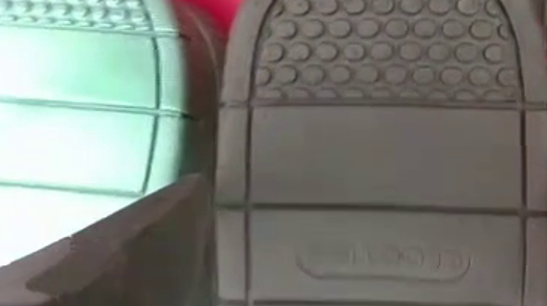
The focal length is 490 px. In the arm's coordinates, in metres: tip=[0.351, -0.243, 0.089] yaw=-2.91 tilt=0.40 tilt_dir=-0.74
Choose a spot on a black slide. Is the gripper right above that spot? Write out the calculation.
Black slide: at (383, 104)
Spot straight below the gripper: (390, 189)
Gap right in the image ≈ -0.001 m
Gap up in the image ≈ 0.020 m
Image right, in the arm's axes = (cos(yaw), sin(yaw)) = (cos(-2.91), sin(-2.91)) = (-0.973, -0.230)
Image up, in the arm's axes = (-sin(yaw), cos(yaw)) = (0.230, -0.973)
Move = gap right · image right + gap up · image up = -0.001 · (-0.973, -0.230) + 0.020 · (0.230, -0.973) = (0.006, -0.019) m
Goal = tip + move = (0.351, -0.243) + (0.006, -0.019) = (0.357, -0.262) m
Length of the move = √(0.006² + (-0.019)²) = 0.01992 m
Lined up (within 0.02 m)? 0.01992 < 0.02, so yes
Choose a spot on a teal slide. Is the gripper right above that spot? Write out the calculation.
Teal slide: at (24, 90)
Spot straight below the gripper: (390, 189)
Gap right in the image ≈ -0.114 m
Gap up in the image ≈ 0.023 m
Image right, in the arm's axes = (cos(yaw), sin(yaw)) = (cos(-2.91), sin(-2.91)) = (-0.973, -0.230)
Image up, in the arm's axes = (-sin(yaw), cos(yaw)) = (0.230, -0.973)
Move = gap right · image right + gap up · image up = -0.114 · (-0.973, -0.230) + 0.023 · (0.230, -0.973) = (0.116, 0.004) m
Goal = tip + move = (0.351, -0.243) + (0.116, 0.004) = (0.467, -0.239) m
Length of the move = √(0.116² + 0.004²) = 0.116 m
Lined up (within 0.02 m)? 0.116 ≥ 0.02, so no
